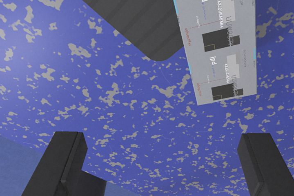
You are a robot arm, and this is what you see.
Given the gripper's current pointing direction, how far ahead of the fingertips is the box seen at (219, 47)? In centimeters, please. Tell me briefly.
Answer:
Estimated 10.2 centimetres.
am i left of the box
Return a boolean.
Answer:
true
